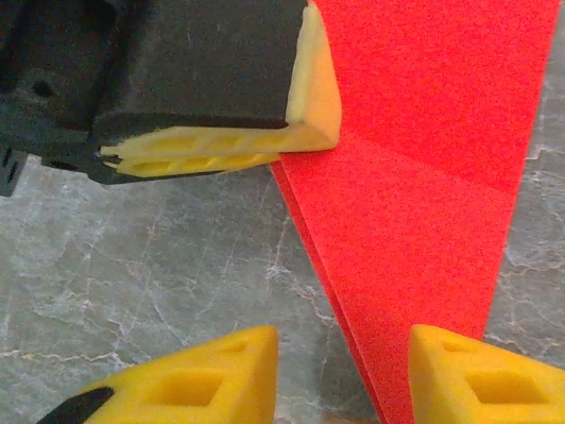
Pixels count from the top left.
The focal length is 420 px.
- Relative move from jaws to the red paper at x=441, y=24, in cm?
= right: 3.7, up: 6.0, forward: 9.9
